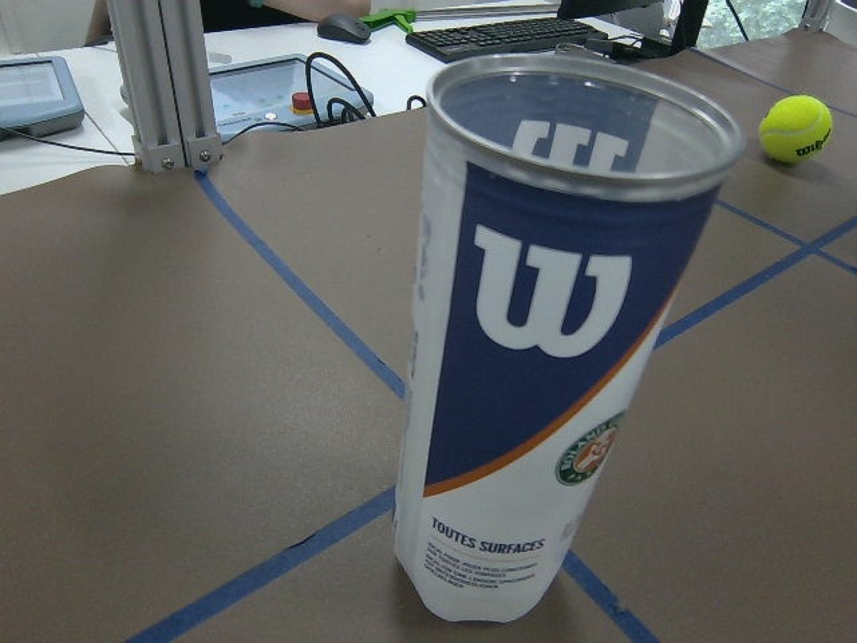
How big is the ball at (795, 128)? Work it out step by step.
Physical size: about 6.6 cm
Edges: (781, 99), (809, 155)
Apparent size = sqrt((809 - 781)^2 + (155 - 99)^2) = 63 px
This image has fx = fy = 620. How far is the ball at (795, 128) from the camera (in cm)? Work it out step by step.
Distance = focal length * physical size / apparent size = 620 * 6.6 / 63 = 65.0 cm
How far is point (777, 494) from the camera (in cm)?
33.0
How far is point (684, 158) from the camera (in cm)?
16.5
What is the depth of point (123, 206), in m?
0.490
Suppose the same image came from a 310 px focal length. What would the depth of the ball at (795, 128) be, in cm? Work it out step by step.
Distance = focal length * physical size / apparent size = 310 * 6.6 / 63 = 32.5 cm
